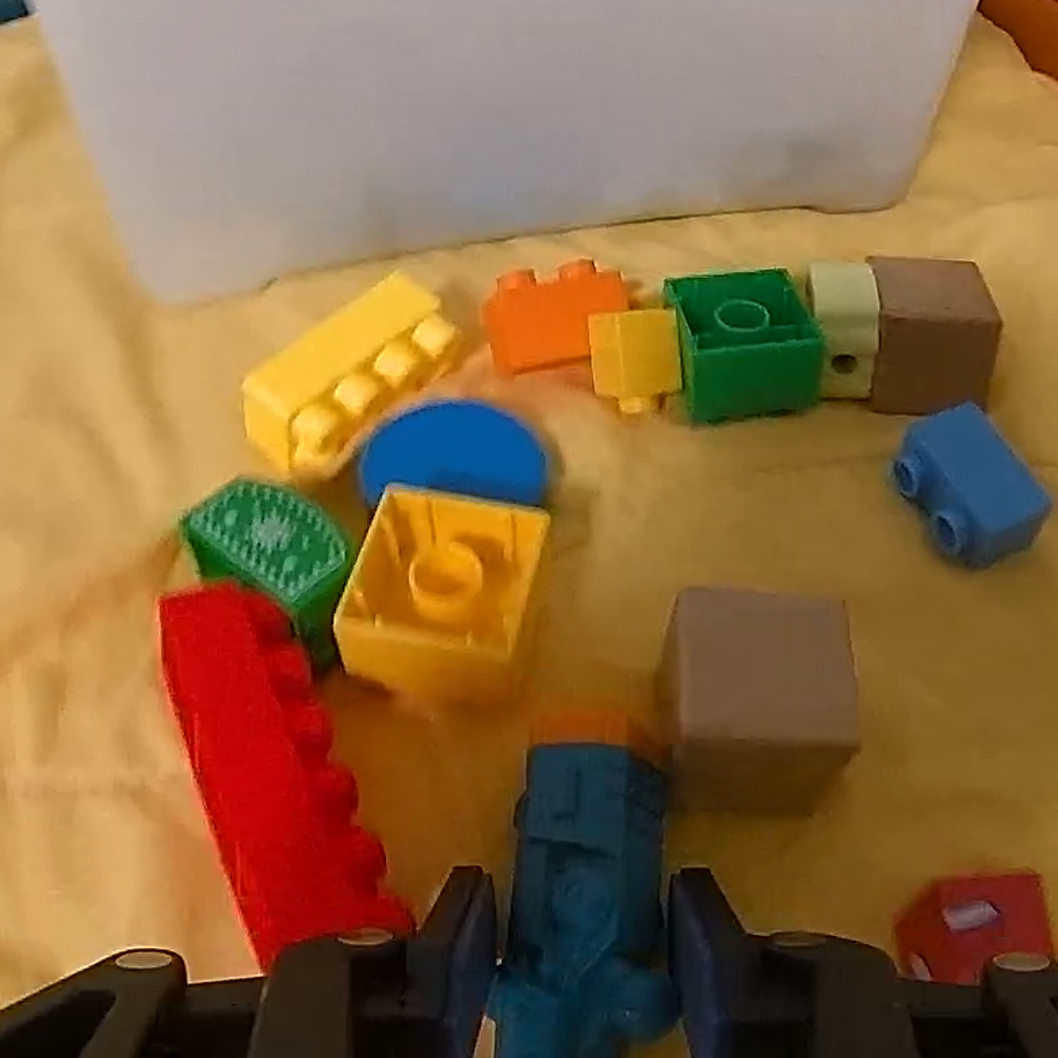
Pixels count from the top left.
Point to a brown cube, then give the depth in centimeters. (762, 701), 15.8 centimetres
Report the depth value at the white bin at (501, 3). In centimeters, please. 19.3
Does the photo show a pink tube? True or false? false
